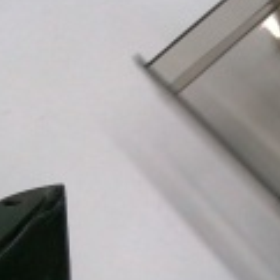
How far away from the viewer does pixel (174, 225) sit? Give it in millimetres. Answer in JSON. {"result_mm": 229}
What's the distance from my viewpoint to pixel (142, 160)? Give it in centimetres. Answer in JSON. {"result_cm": 25}
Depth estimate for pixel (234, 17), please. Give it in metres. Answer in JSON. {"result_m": 0.21}
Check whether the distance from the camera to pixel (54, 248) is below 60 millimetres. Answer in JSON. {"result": false}
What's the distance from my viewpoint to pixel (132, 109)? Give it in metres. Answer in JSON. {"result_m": 0.27}
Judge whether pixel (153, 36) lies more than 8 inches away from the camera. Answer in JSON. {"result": true}
